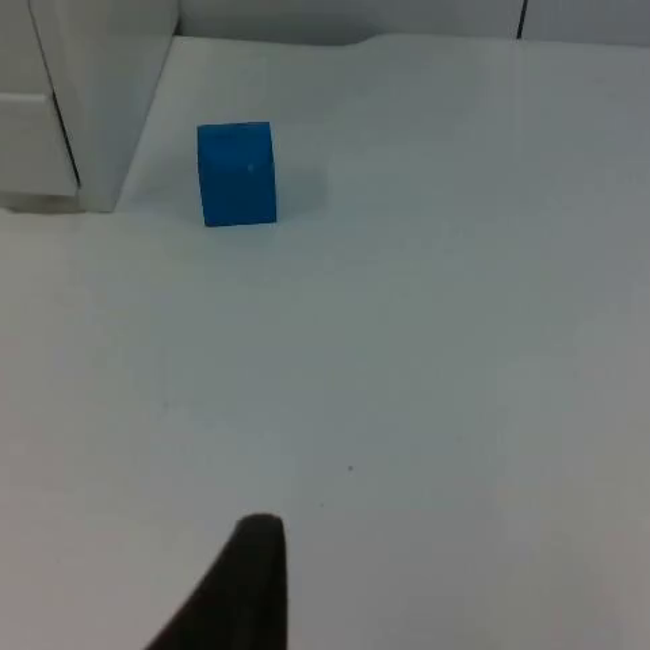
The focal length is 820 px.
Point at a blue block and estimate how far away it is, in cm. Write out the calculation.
Pixel: (234, 152)
Edges: (233, 124), (239, 223)
Size in pixels = √((239 − 233)² + (223 − 124)²) = 99 px
Physical size ≈ 6.4 cm
Depth = focal length × physical size / size in pixels = 820 × 6.4 / 99 = 53.0 cm
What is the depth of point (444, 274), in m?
0.537
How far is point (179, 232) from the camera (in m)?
0.562
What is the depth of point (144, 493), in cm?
42.9
